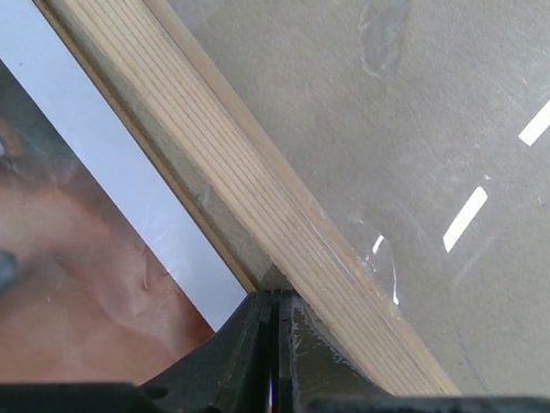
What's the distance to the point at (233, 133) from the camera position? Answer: 13 centimeters
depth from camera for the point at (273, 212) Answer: 13 centimeters
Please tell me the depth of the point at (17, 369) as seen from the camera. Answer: 15 centimeters
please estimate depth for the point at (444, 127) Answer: 14 centimeters
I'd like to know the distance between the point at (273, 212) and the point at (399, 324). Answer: 6 centimeters
